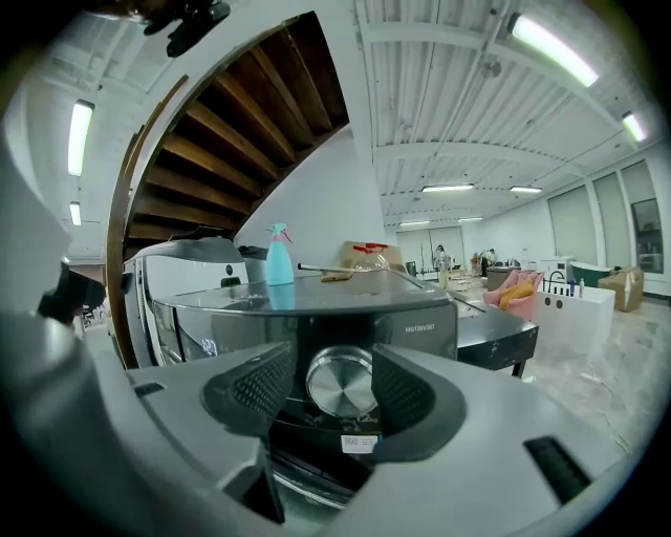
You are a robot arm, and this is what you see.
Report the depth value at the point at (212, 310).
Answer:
Around 15.7 centimeters
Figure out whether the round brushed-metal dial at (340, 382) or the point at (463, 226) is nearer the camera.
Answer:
The round brushed-metal dial at (340, 382)
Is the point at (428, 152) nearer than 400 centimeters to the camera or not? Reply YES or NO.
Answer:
YES
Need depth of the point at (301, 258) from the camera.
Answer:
Around 172.9 centimeters
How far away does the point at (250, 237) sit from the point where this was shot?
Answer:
Around 179.3 centimeters
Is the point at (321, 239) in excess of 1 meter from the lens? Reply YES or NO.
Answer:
YES
